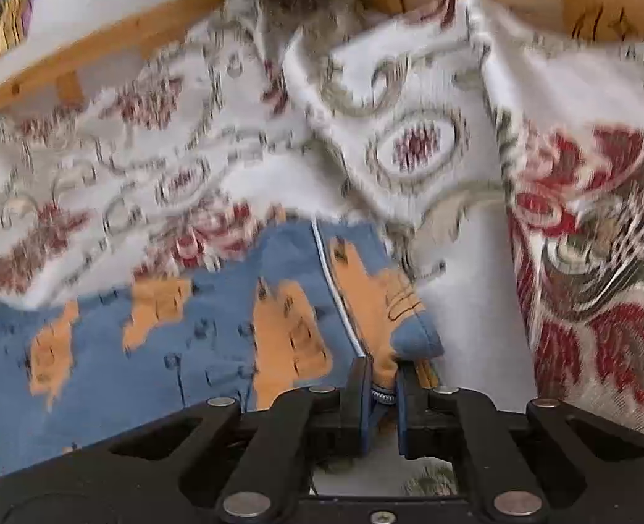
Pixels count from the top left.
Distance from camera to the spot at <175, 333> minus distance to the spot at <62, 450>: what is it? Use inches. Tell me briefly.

2.0 inches behind.

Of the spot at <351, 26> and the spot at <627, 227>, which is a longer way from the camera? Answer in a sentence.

The spot at <351, 26> sits farther back.

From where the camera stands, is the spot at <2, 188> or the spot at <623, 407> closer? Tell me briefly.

The spot at <623, 407>.

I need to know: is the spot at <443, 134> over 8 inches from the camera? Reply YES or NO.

YES.

